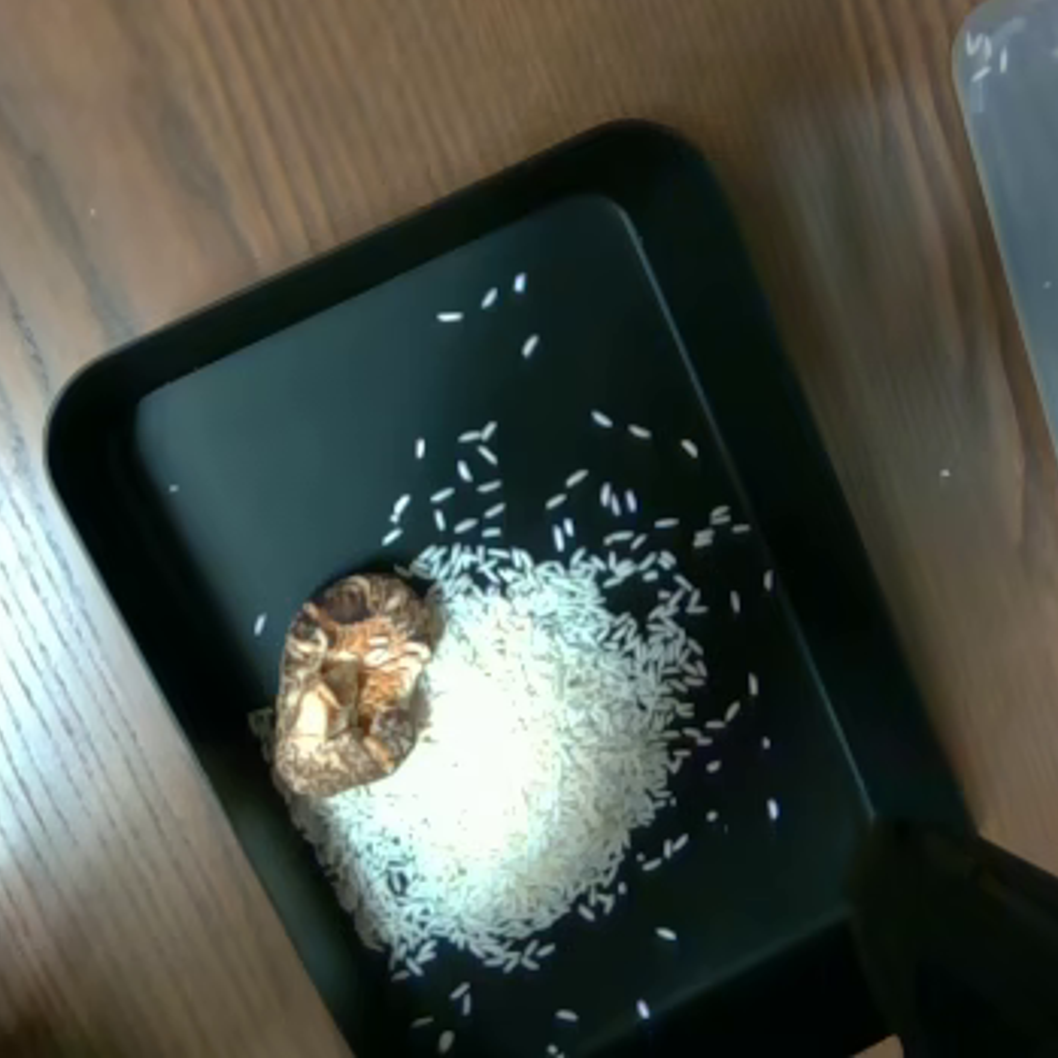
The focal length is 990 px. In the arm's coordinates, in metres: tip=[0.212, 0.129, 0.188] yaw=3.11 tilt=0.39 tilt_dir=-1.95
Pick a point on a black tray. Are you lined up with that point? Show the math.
Black tray: pixel (231, 441)
Where the gripper would land: (291, 567)
Gap right in the picture ≈ -0.017 m
Gap up in the picture ≈ 0.036 m
Picture right, in the arm's axes = (cos(yaw), sin(yaw)) = (cos(3.11), sin(3.11)) = (-1.000, 0.032)
Picture up, in the arm's axes = (-sin(yaw), cos(yaw)) = (-0.032, -1.000)
Move = gap right * picture right + gap up * picture up = -0.017 * (-1.000, 0.032) + 0.036 * (-0.032, -1.000) = (0.016, -0.037) m
New position = tip + move = (0.212, 0.129) + (0.016, -0.037) = (0.228, 0.092) m
Distance to move = sqrt(0.016^2 + (-0.037)^2) = 0.040 m
Lined up (within 0.02 m)? 0.040 >= 0.02, so no
